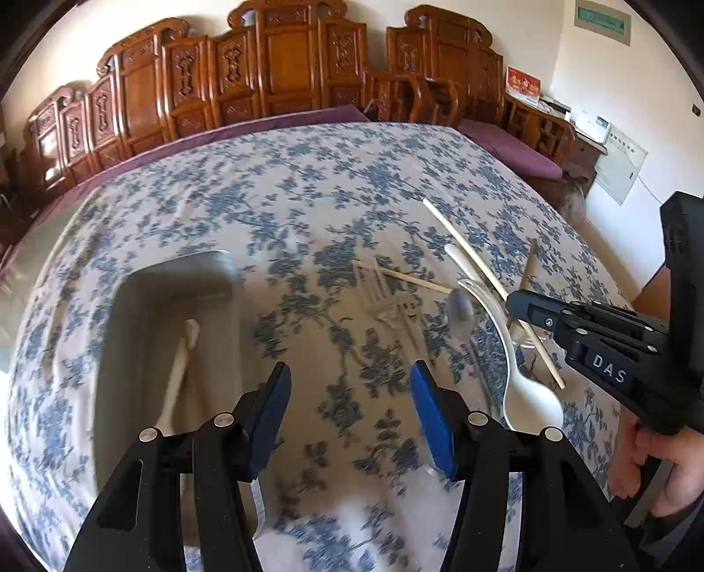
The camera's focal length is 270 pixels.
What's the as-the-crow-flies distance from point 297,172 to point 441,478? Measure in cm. About 41.9 cm
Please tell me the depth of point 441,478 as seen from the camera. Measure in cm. About 15.0 cm
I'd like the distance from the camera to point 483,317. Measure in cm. About 23.1 cm
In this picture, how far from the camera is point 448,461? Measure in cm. About 6.7 cm
